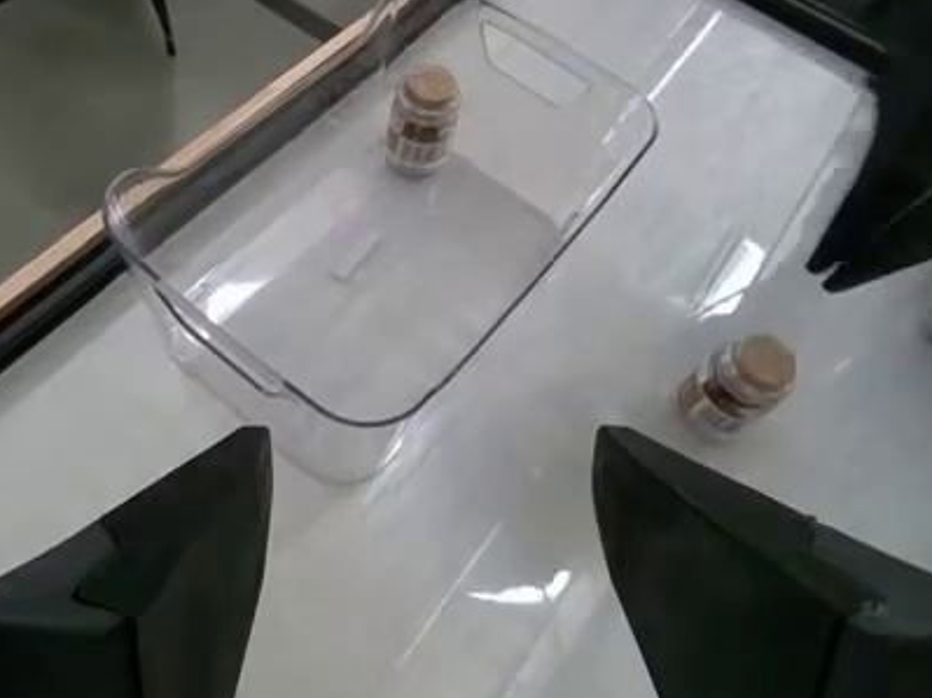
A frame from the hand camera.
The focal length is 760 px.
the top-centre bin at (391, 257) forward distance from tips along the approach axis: 355 mm.
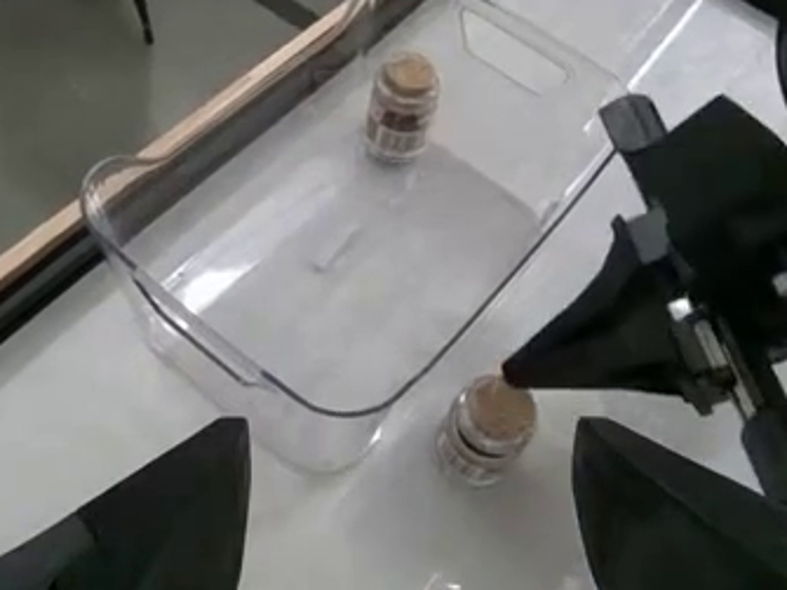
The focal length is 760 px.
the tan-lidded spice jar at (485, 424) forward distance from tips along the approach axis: 229 mm.
